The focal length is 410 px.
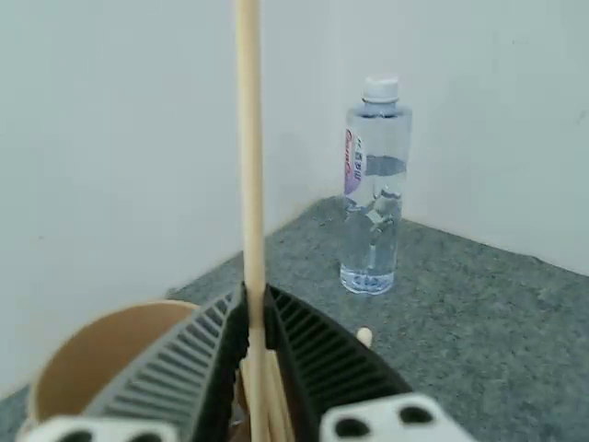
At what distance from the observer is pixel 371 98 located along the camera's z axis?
1.273ft

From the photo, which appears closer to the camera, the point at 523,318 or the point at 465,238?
the point at 523,318

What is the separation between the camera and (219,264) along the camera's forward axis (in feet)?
1.763

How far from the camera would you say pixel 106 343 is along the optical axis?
0.183 m

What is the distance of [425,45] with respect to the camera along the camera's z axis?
511 mm

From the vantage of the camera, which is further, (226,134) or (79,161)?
(226,134)

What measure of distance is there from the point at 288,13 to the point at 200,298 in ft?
1.228

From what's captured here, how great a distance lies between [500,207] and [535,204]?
39mm

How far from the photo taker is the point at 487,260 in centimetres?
51.2

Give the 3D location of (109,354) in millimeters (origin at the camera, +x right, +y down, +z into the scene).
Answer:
(-81, 59, 185)

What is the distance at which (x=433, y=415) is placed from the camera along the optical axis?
0.072m

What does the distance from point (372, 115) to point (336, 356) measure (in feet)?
1.092

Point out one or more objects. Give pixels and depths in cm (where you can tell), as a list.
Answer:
- chopstick (249,148)
- clear water bottle (373,189)
- cup (102,354): 18.3 cm

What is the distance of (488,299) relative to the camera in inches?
17.55

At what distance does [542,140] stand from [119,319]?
1.554ft

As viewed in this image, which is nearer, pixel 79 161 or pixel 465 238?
pixel 79 161

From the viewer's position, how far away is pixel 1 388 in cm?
35.5

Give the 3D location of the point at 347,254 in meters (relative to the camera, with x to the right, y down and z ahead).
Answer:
(0.060, 0.035, 0.457)
